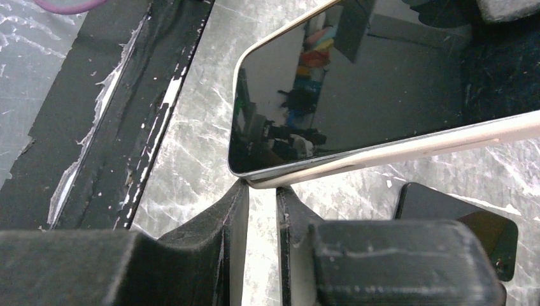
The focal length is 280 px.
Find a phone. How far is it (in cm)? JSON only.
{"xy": [372, 86], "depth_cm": 9.4}
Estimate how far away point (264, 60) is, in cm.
13.2
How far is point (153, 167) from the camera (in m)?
0.280
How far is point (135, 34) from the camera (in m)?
0.300
